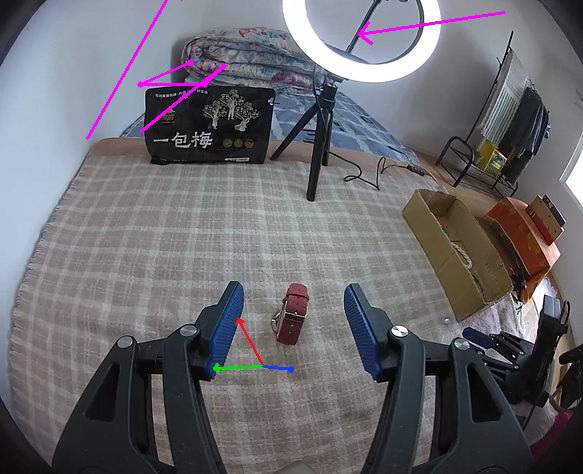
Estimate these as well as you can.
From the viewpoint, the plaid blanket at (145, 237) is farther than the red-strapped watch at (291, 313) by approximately 6.5 centimetres.
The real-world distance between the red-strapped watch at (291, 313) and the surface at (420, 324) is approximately 20.3 centimetres.
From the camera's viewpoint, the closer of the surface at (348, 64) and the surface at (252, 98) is the surface at (348, 64).
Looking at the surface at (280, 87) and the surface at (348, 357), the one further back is the surface at (280, 87).
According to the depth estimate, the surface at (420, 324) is 26.0 centimetres from the camera.
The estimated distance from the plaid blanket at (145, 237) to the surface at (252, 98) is 28.4 centimetres.
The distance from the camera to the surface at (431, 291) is 30.5 centimetres.
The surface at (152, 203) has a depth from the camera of 29.6 centimetres.
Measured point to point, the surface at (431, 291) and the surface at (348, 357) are 19.1 centimetres apart.
